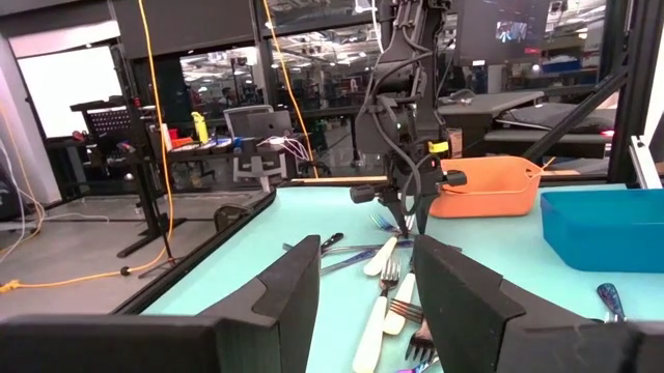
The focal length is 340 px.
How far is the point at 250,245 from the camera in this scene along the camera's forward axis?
581 mm

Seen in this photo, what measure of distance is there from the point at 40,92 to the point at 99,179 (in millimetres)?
1060

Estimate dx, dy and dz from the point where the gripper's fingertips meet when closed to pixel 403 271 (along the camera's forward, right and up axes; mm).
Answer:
(343, 82, -92)

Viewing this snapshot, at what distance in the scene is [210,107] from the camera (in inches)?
141.50

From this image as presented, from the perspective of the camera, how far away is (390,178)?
512 mm

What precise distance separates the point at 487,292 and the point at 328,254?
1.517 feet

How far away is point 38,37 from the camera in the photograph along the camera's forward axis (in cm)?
353.5

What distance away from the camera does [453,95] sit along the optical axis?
4.432ft

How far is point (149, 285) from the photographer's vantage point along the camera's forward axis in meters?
0.453

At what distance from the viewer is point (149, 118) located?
2156mm

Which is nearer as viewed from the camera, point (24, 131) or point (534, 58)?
point (534, 58)

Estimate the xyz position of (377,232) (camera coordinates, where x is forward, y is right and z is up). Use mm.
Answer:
(579, 72, -74)

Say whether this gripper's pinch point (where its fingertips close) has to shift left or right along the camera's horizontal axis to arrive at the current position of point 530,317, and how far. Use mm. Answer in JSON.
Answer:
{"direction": "right", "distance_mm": 24}

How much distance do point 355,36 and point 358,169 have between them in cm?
137.9

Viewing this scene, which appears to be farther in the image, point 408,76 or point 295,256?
point 408,76

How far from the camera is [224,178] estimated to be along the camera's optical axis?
11.835 feet

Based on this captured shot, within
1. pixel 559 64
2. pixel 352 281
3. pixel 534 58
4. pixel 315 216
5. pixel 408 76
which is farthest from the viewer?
pixel 559 64

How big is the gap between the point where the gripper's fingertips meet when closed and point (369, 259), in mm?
398

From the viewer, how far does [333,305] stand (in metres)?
0.400

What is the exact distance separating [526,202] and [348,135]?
3126 millimetres

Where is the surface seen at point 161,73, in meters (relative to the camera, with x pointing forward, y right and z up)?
(3.542, -1.845, 1.243)

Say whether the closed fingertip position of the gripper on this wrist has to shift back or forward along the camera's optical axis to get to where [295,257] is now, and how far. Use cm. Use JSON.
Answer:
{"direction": "back", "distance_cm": 2.4}

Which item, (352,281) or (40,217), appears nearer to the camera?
(352,281)

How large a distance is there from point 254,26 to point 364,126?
11.142ft

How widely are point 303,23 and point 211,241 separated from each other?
3.417 metres

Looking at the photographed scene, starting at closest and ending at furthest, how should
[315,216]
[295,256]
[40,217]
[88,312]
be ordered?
[295,256]
[315,216]
[88,312]
[40,217]

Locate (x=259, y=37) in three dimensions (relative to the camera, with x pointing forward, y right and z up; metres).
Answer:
(3.384, -0.760, 1.541)
